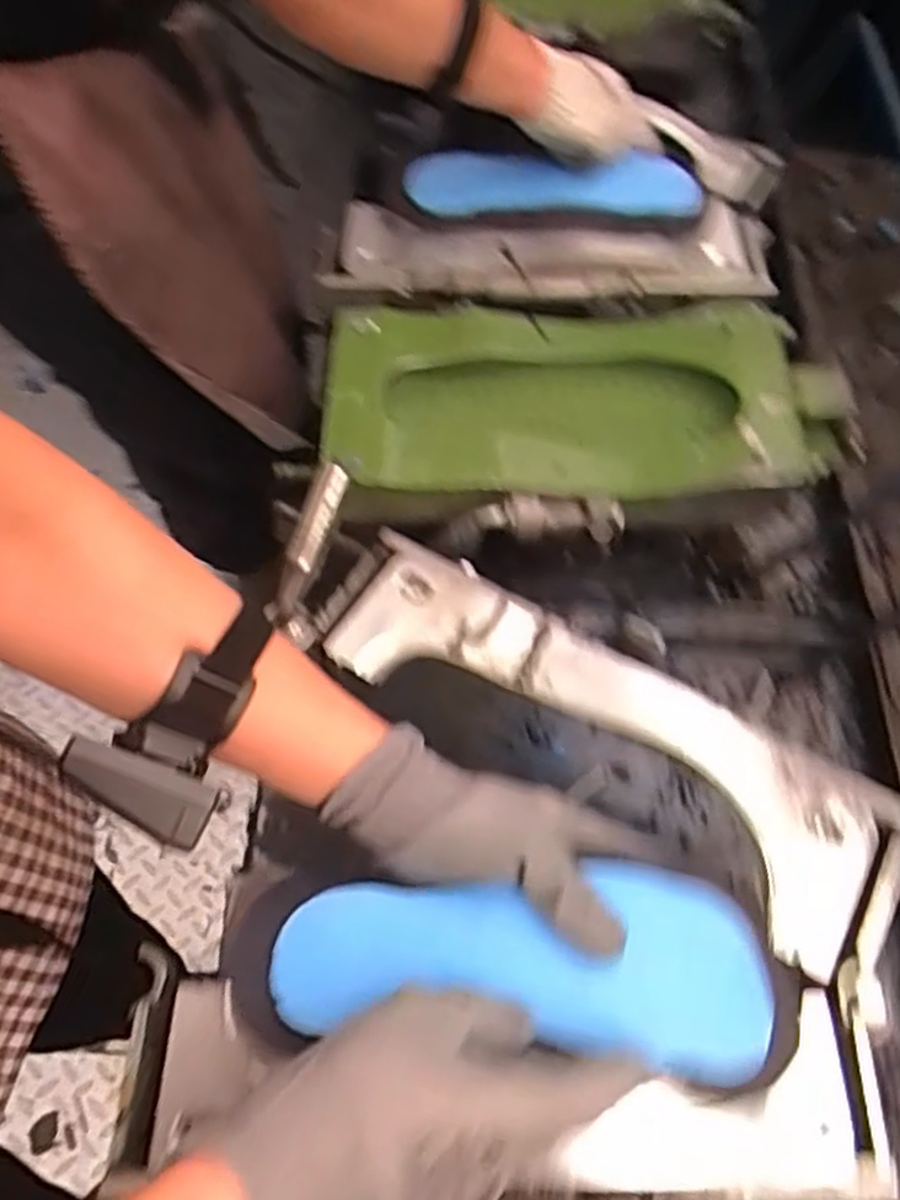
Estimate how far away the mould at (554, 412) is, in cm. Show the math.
Opposite edges: (321, 405), (852, 399)
Physical span: about 40.2 cm
Apparent span = sqrt((852 - 321)^2 + (405 - 399)^2) = 531 px
Focal length: about 820 px
Depth = focal length * physical span / apparent span = 820 * 40.2 / 531 = 62.1 cm
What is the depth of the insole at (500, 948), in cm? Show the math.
Opposite edges: (277, 929), (773, 993)
Physical span: about 24.7 cm
Apparent span = sqrt((773 - 277)^2 + (993 - 929)^2) = 500 px
Depth = focal length * physical span / apparent span = 820 * 24.7 / 500 = 40.5 cm
